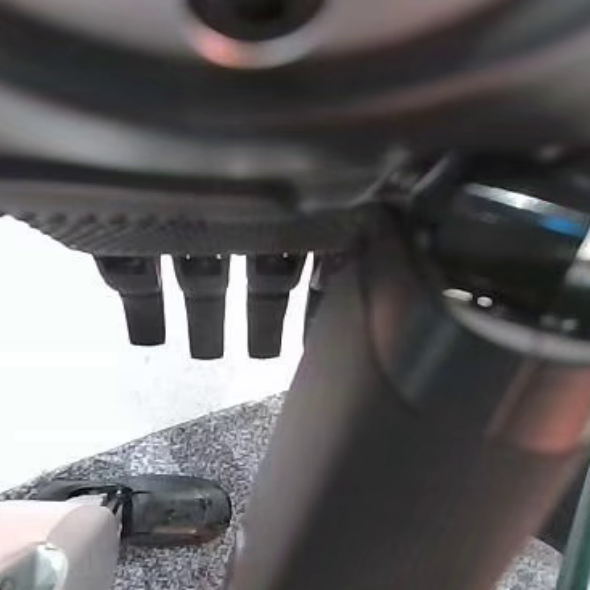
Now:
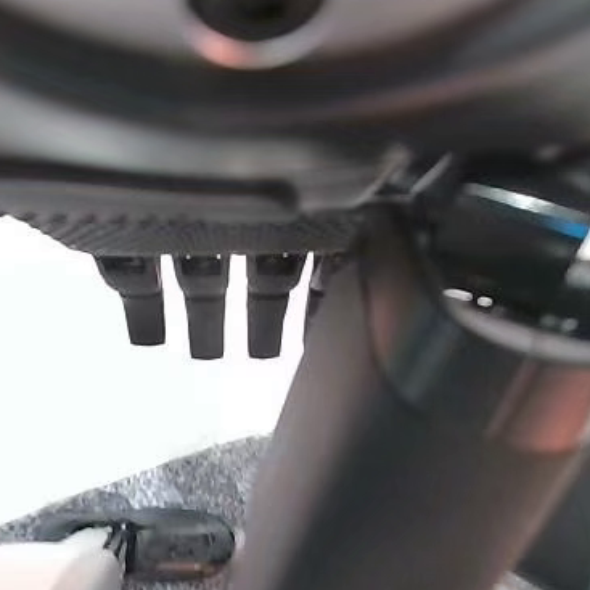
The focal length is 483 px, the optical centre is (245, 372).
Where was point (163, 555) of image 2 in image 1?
[159, 519]
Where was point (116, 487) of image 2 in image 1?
[111, 456]
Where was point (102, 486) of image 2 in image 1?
[97, 455]
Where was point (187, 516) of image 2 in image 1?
[182, 482]
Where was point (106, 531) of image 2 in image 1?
[103, 495]
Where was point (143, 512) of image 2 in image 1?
[139, 478]
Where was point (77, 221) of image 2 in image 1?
on the gripper
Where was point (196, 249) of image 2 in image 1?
on the gripper
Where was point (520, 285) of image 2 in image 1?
on the gripper
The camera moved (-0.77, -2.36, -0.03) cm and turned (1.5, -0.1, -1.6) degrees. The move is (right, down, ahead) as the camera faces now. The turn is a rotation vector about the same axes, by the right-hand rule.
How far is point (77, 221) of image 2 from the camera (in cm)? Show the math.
Match in image 1: it moves with the camera, so can't triangulate
Depth by eye: about 7.1 cm
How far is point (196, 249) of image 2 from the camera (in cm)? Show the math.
Match in image 1: it moves with the camera, so can't triangulate
Depth by eye: about 8.3 cm
